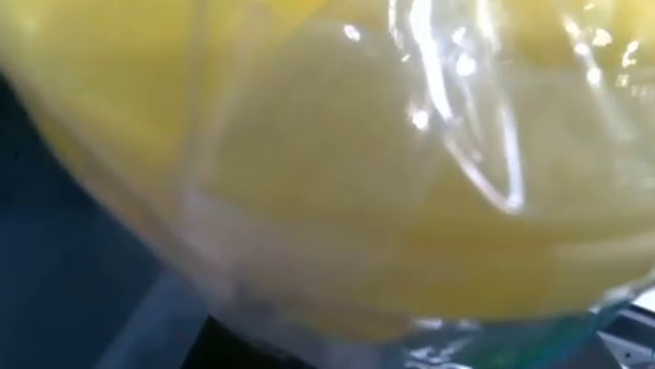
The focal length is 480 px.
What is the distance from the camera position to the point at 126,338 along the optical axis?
316 mm

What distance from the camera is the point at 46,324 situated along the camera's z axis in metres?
0.312

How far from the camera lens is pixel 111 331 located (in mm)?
318

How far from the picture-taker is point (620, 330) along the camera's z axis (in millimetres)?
476

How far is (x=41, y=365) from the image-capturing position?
11.67 inches

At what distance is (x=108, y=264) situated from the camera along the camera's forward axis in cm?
34.4

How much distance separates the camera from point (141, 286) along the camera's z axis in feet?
1.112

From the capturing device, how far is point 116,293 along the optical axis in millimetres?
333

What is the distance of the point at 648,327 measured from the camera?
1.565 ft
